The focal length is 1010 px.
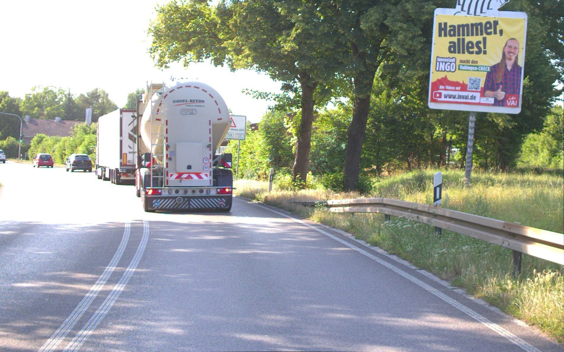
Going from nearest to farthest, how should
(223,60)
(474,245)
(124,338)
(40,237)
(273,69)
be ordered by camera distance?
(124,338), (474,245), (40,237), (273,69), (223,60)

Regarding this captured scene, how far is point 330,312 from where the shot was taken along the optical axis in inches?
401

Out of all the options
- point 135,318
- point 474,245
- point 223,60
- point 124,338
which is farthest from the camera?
point 223,60

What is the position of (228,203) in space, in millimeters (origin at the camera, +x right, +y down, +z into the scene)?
(-1428, 865, 28069)

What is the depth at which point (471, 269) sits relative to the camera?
13032 millimetres

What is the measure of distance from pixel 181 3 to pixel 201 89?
6.55 meters

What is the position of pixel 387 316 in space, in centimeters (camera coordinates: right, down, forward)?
(108, 144, 1007)

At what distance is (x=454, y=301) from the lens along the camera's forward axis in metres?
11.1

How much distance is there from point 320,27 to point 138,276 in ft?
57.1

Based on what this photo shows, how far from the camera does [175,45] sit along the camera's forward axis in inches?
1365

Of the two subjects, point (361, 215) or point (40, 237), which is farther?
point (361, 215)

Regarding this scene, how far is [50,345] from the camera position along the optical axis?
27.2ft

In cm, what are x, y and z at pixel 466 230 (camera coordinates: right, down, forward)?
(266, 82, 1441)

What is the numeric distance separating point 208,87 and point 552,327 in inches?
802

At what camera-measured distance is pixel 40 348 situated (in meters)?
8.11

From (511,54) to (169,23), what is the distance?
40.5ft

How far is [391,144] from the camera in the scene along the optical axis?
49.1m

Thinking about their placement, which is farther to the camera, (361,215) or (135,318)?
(361,215)

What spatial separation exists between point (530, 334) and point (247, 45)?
2369 centimetres

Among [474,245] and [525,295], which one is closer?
[525,295]

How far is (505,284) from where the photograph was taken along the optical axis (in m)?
11.3

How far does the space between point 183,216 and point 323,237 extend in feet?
23.1

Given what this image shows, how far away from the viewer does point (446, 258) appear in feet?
46.0
